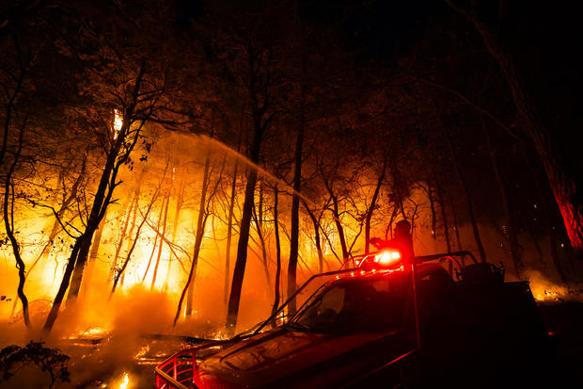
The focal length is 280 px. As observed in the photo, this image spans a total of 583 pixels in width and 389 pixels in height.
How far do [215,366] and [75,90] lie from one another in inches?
464

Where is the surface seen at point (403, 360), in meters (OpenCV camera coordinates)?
(1.04, 1.53, 2.60)

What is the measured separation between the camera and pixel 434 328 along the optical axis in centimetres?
307

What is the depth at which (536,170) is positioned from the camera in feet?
57.2

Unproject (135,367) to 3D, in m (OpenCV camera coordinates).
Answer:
(-3.99, 4.44, 7.20)

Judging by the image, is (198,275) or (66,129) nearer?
(66,129)

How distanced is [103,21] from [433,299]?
9992 millimetres

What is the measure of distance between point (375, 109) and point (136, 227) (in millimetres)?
20889

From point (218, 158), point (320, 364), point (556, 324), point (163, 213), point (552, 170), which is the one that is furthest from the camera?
point (163, 213)

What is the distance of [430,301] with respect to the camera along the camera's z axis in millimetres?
3283

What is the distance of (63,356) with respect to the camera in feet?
19.7

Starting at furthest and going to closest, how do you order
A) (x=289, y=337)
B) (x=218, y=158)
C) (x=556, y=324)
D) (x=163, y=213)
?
1. (x=163, y=213)
2. (x=218, y=158)
3. (x=556, y=324)
4. (x=289, y=337)

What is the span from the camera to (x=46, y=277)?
21.4 meters

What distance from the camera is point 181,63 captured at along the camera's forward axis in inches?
395

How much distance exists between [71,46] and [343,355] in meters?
7.81

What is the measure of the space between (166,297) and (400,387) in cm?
2194

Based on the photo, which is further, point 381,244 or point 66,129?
point 66,129

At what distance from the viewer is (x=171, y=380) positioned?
2.43 meters

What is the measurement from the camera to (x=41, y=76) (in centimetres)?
930

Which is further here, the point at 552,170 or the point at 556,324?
the point at 556,324

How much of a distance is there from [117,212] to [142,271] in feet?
24.7

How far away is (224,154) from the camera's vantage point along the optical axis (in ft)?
55.7

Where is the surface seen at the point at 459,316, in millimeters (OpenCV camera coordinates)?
(1980, 1442, 3311)
